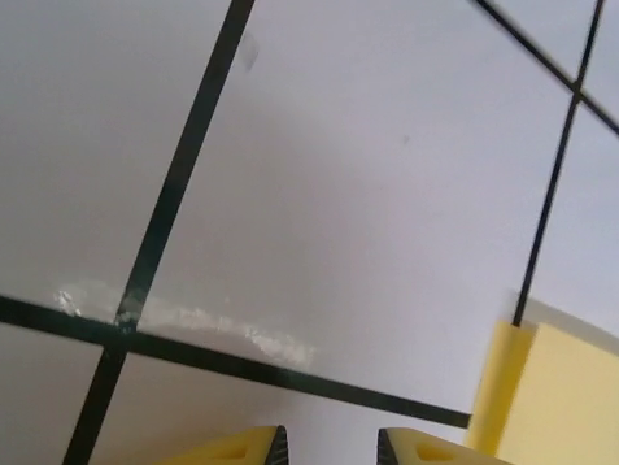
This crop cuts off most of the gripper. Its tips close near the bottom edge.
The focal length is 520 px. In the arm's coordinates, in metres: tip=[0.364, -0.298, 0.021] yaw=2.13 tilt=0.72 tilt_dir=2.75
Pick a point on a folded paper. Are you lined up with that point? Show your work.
Folded paper: pixel (575, 403)
Spot straight below the gripper: (293, 425)
Error right in the picture ≈ 0.100 m
Error up in the picture ≈ -0.014 m (measured in the arm's xy plane; from this camera angle, the point appears above the landing spot)
Picture right, in the arm's axes = (cos(yaw), sin(yaw)) = (cos(2.13), sin(2.13)) = (-0.531, 0.848)
Picture up, in the arm's axes = (-sin(yaw), cos(yaw)) = (-0.848, -0.531)
Move = error right × picture right + error up × picture up = 0.100 × (-0.531, 0.848) + (-0.014) × (-0.848, -0.531) = (-0.041, 0.092) m
New position = tip + move = (0.364, -0.298) + (-0.041, 0.092) = (0.323, -0.206) m
Length of the move = √((-0.041)² + 0.092²) = 0.101 m
Lined up (within 0.02 m)? 0.101 ≥ 0.02, so no
